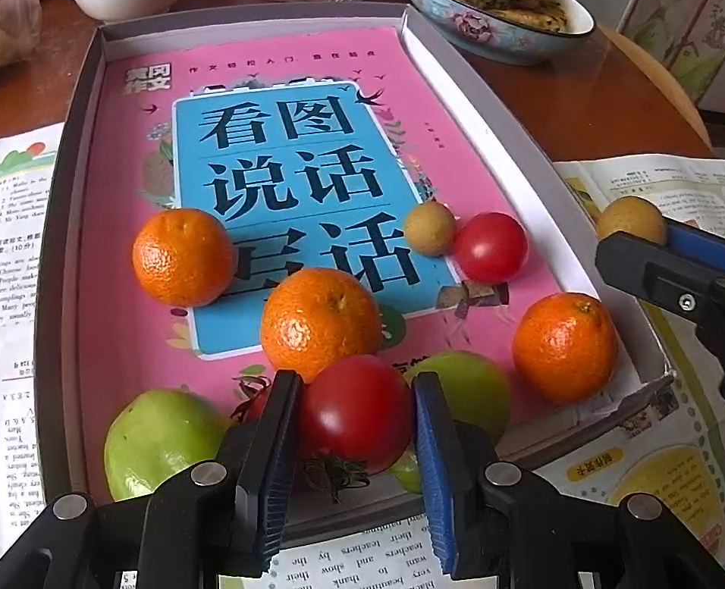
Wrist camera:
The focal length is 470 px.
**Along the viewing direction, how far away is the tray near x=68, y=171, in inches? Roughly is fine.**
7 inches

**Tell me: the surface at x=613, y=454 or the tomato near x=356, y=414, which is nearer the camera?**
the tomato near x=356, y=414

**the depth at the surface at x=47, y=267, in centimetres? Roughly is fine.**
15 centimetres

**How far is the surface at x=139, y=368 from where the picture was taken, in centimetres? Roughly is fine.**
16 centimetres

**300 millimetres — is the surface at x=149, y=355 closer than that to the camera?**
yes

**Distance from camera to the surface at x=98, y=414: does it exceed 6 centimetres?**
yes

